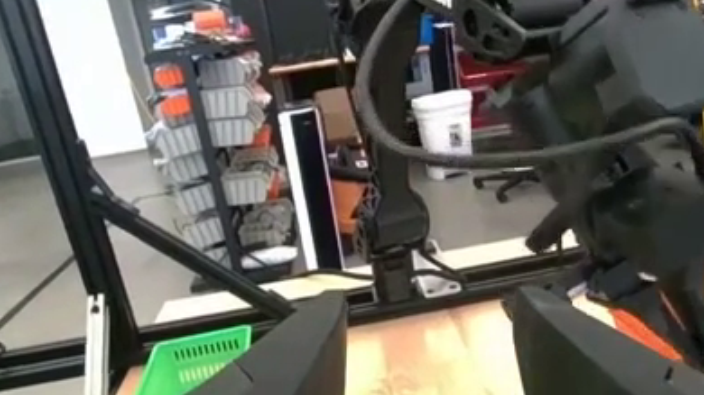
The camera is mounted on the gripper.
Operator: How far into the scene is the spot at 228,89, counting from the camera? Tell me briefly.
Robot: Roughly 271.2 centimeters from the viewpoint.
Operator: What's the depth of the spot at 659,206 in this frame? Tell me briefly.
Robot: It's about 30.7 centimeters away.
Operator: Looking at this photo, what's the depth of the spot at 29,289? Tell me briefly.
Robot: Around 327.5 centimeters.
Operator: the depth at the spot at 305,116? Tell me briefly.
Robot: Looks like 248.8 centimeters.
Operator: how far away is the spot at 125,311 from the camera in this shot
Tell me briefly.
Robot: The depth is 73.5 centimeters.
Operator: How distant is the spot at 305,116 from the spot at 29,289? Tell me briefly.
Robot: 196.4 centimeters or so.
